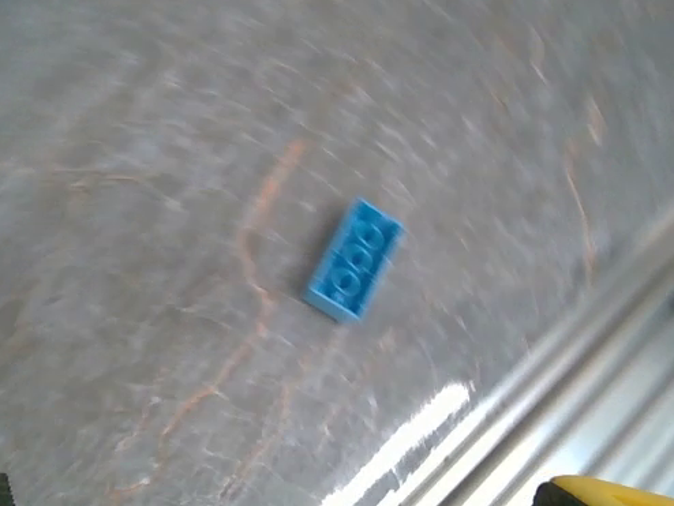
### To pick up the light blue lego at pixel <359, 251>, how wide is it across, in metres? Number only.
0.032

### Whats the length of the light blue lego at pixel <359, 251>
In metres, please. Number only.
0.066

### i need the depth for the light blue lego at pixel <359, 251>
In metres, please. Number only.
0.299

